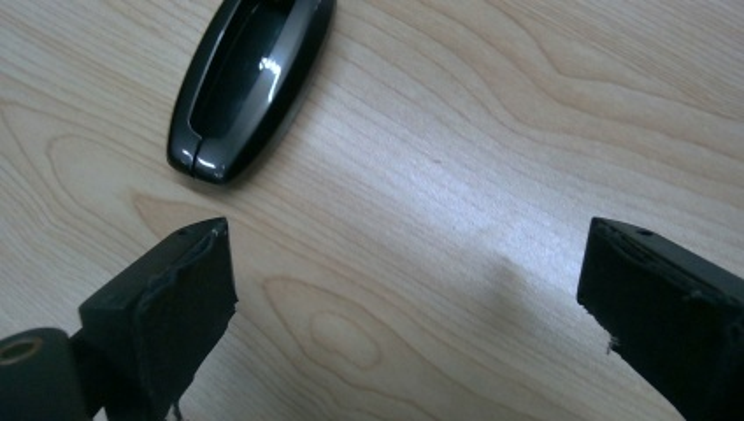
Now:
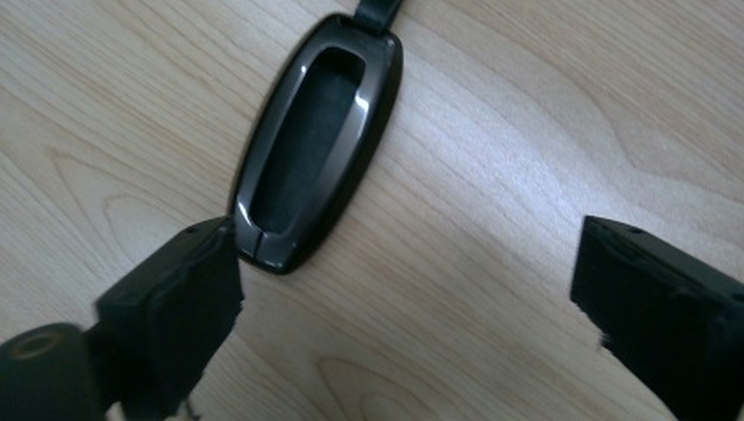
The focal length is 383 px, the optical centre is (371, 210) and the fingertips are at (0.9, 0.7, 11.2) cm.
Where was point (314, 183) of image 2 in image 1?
[249, 96]
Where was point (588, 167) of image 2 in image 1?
[518, 76]
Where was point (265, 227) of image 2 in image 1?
[205, 134]
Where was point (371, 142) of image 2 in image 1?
[304, 65]
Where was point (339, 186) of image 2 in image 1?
[275, 103]
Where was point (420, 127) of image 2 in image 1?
[355, 52]
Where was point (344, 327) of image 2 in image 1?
[290, 244]
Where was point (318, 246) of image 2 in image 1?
[259, 162]
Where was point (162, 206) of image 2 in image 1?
[106, 142]
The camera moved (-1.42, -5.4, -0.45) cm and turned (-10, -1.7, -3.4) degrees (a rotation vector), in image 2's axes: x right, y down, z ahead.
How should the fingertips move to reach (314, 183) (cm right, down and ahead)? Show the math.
In image 1: (249, 96)
Lens distortion: small
Without the rotation = (249, 96) rotated by (10, 1.7, 3.4) degrees = (262, 12)
Parallax in y = 12 − 183 = -171 px
Pixels from centre = 12 − 210 = -198 px
Depth = (focal length × move down − pixels from centre × move ahead) / parallax = (383 × (-5.4) − (-198) × (-0.45)) / (-171) = (-2068.2 − 89.1) / (-171) = -2157.3 / (-171) = 12.6 cm
Right of the camera = (x − centre x) × depth / focal length = (314 − 371) × 12.6 / 383 = -1.9 cm
Down from the camera = (y − centre y) × depth / focal length = (183 − 210) × 12.6 / 383 = -0.9 cm
From the fingertips = (right, down, depth) − fingertips = (-1.9, -0.9, 12.6) − (0.9, 0.7, 11.2) = (-2.8, -1.6, 1.4) cm
Between the fingers? no
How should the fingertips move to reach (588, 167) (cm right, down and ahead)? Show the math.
In image 1: (518, 76)
Lens distortion: small
Without the rotation = (518, 76) rotated by (10, 1.7, 3.4) degrees = (554, 3)
Parallax in y = 3 − 167 = -164 px
Pixels from centre = 3 − 210 = -207 px
Depth = (focal length × move down − pixels from centre × move ahead) / parallax = (383 × (-5.4) − (-207) × (-0.45)) / (-164) = (-2068.2 − 93.15) / (-164) = -2161.35 / (-164) = 13.2 cm
Right of the camera = (x − centre x) × depth / focal length = (588 − 371) × 13.2 / 383 = 7.5 cm
Down from the camera = (y − centre y) × depth / focal length = (167 − 210) × 13.2 / 383 = -1.5 cm
From the fingertips = (right, down, depth) − fingertips = (7.5, -1.5, 13.2) − (0.9, 0.7, 11.2) = (6.6, -2.2, 2.0) cm
Between the fingers? no
